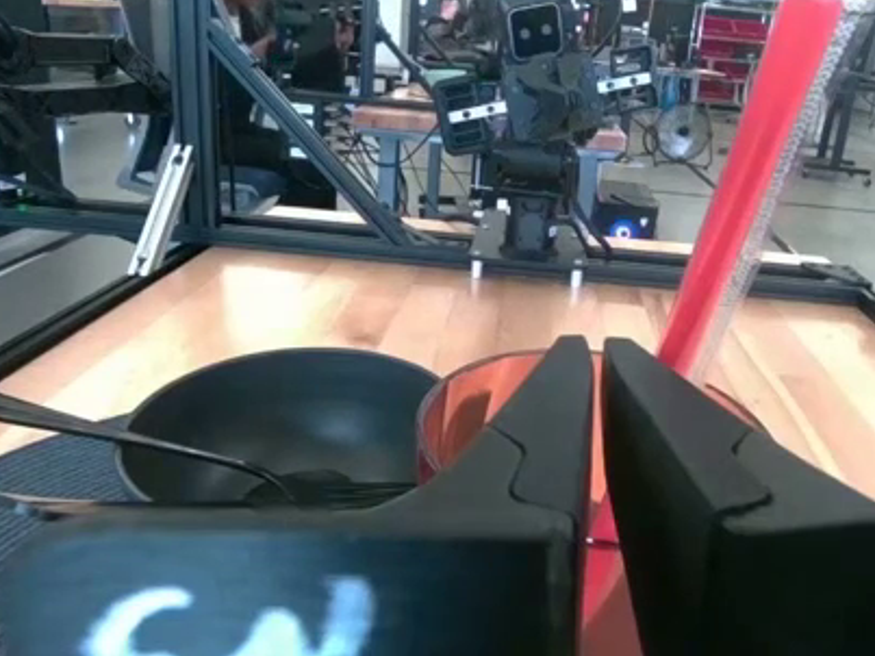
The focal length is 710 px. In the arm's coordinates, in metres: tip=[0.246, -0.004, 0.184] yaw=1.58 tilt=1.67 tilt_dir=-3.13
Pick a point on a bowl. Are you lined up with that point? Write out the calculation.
Bowl: pixel (279, 429)
Where the gripper would land if it went straight down: below the image
Error right in the image ~ -0.122 m
Error up in the image ~ 0.229 m
Image right, in the arm's axes = (cos(yaw), sin(yaw)) = (cos(1.58), sin(1.58)) = (-0.009, 1.000)
Image up, in the arm's axes = (-sin(yaw), cos(yaw)) = (-1.000, -0.009)
Move = error right * image right + error up * image up = -0.122 * (-0.009, 1.000) + 0.229 * (-1.000, -0.009) = (-0.228, -0.124) m
Goal = tip + move = (0.246, -0.004) + (-0.228, -0.124) = (0.018, -0.128) m
Distance to move = sqrt((-0.228)**2 + (-0.124)**2) = 0.260 m
Lined up (within 0.02 m)? 0.260 >= 0.02, so no
